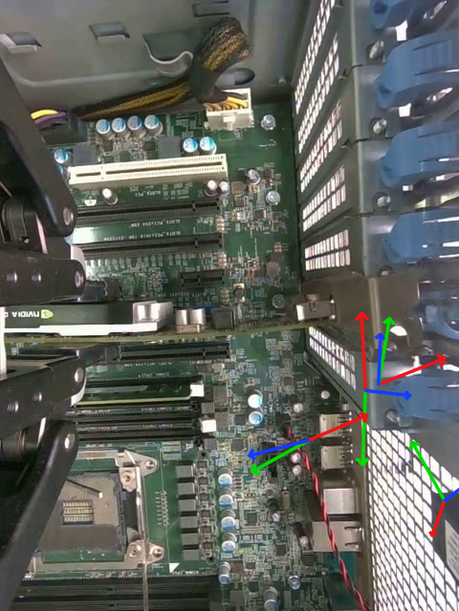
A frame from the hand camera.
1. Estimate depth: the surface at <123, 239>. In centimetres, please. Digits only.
21.6
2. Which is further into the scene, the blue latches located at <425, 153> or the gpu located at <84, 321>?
gpu
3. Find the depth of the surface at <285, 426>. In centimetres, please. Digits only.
21.6
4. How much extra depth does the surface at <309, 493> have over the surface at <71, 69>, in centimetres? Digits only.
3.9
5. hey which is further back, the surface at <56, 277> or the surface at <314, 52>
surface at <314, 52>
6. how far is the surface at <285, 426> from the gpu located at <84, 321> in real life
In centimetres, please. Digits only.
13.5
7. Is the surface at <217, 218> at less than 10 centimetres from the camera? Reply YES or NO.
NO
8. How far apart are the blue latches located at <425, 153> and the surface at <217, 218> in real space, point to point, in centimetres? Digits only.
13.5
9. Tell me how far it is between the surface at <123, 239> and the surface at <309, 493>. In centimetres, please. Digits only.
18.1
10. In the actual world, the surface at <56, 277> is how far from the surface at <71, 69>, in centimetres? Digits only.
13.5
